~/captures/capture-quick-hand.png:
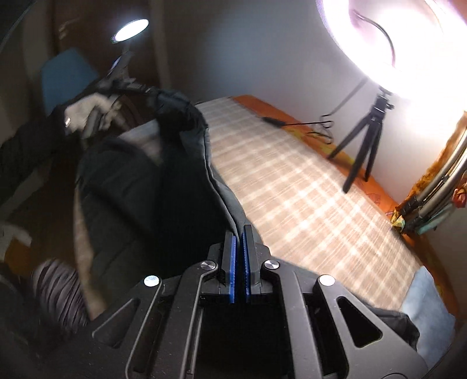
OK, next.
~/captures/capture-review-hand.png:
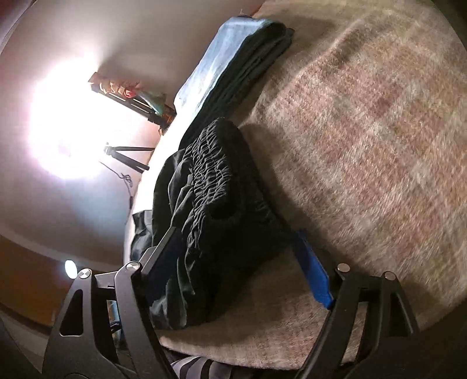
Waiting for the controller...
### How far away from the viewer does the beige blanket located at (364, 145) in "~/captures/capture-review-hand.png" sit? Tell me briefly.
Looks like 85 millimeters.

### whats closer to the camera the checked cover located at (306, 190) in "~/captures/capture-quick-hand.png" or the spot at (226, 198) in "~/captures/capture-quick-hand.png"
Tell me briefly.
The spot at (226, 198) in "~/captures/capture-quick-hand.png" is nearer the lens.

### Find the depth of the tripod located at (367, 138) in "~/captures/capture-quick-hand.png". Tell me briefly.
Looks like 264 millimeters.

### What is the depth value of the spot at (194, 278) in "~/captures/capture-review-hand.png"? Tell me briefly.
117 millimeters.

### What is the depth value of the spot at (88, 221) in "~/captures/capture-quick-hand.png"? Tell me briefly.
The camera is 253 millimeters from the spot at (88, 221) in "~/captures/capture-quick-hand.png".

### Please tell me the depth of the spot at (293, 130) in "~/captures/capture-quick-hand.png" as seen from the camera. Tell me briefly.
Looks like 459 millimeters.

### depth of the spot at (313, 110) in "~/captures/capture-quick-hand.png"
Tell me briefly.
Around 436 millimeters.

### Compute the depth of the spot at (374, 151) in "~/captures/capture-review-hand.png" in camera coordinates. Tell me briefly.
I'd estimate 79 millimeters.

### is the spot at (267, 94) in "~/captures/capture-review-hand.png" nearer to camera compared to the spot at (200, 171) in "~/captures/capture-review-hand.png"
No

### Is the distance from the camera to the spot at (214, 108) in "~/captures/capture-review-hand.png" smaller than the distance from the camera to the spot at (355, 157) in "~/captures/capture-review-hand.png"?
No

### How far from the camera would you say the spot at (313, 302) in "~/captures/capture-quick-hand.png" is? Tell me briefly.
Around 60 millimeters.

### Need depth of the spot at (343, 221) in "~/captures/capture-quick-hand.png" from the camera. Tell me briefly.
Maybe 274 millimeters.

